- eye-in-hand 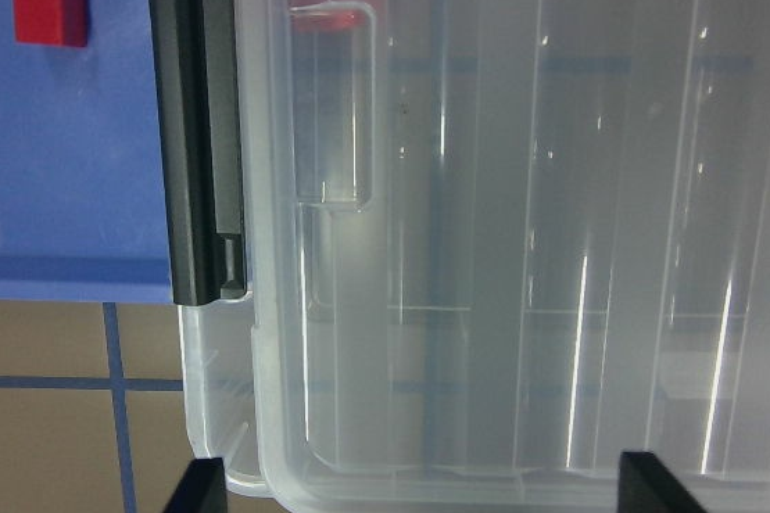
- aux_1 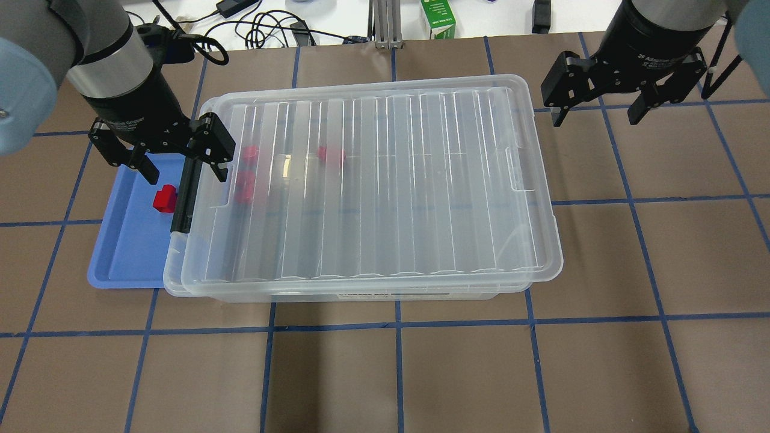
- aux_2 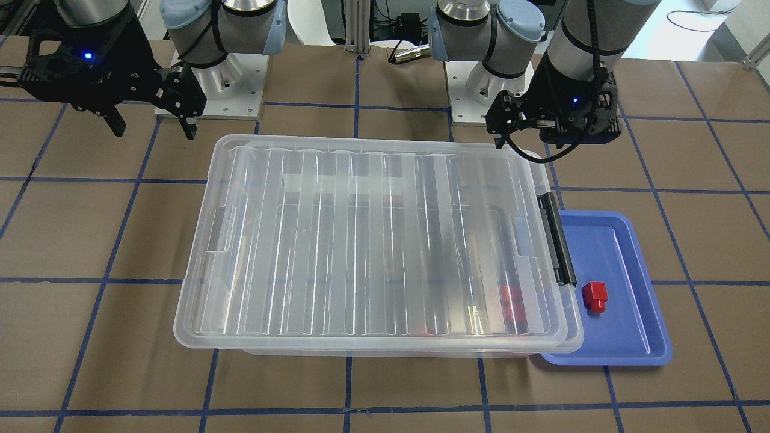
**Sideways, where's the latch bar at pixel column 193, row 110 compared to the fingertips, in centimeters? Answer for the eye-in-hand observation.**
left 9 cm

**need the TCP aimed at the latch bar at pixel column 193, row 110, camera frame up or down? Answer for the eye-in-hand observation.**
up

